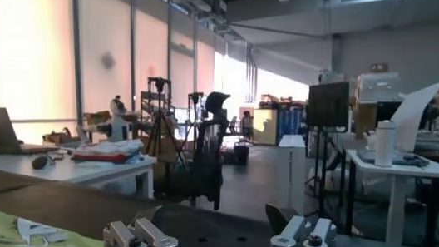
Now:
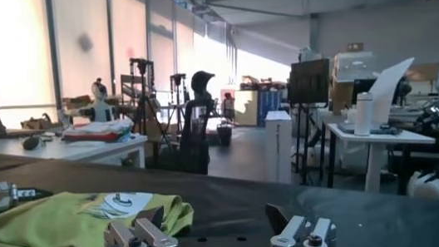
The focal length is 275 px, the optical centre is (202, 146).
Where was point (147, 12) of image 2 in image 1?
[169, 31]
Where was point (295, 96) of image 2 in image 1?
[313, 119]
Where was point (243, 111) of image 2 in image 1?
[261, 129]
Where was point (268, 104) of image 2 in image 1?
[288, 123]
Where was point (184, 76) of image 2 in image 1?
[201, 94]
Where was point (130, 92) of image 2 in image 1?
[148, 109]
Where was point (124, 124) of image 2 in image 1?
[133, 145]
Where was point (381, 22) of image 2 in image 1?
[407, 42]
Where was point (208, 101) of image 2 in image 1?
[222, 122]
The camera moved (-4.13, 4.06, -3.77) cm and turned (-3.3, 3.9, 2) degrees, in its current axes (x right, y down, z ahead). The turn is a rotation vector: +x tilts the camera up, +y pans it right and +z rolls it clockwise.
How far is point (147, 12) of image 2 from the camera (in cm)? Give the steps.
In image 1: (169, 31)
Lens distortion: small
Without the rotation = (169, 31) rotated by (3.3, -3.9, -2) degrees = (144, 12)
Parallax in x = 144 - 147 = -3 px, too small to triangulate
Depth by eye ≈ 576.8 cm
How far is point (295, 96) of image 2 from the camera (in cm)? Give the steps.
In image 1: (313, 119)
Lens distortion: small
Without the rotation = (313, 119) rotated by (3.3, -3.9, -2) degrees = (291, 100)
Parallax in x = 291 - 295 = -4 px, too small to triangulate
Depth by eye ≈ 220.2 cm
